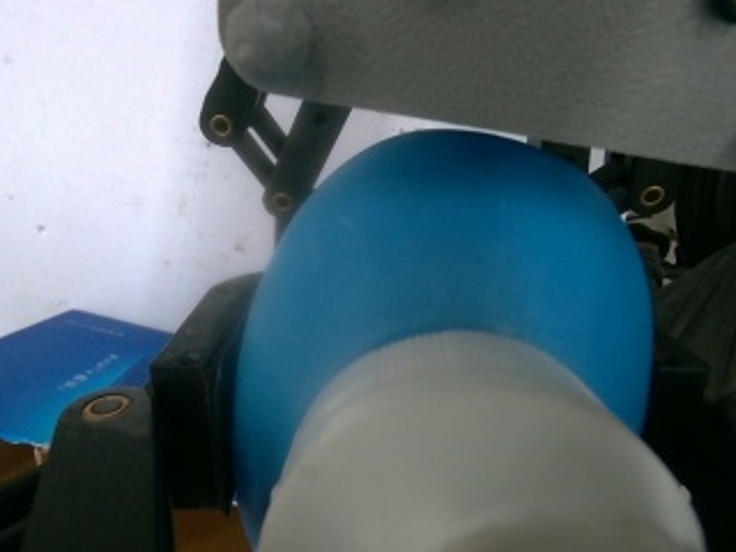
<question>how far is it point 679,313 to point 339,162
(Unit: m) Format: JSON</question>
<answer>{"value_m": 0.373}</answer>
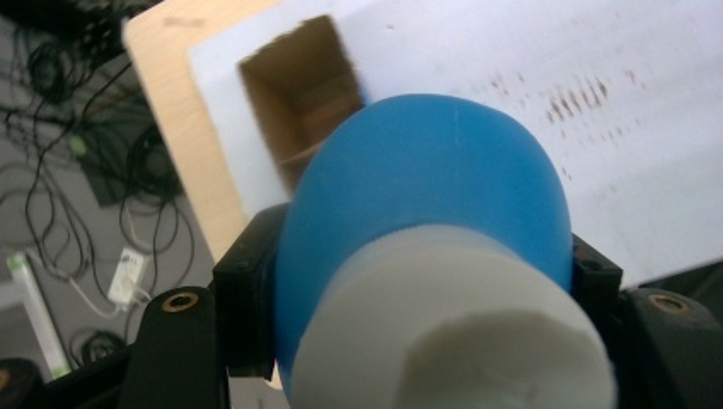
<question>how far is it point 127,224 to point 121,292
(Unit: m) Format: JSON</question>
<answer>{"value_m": 0.260}</answer>
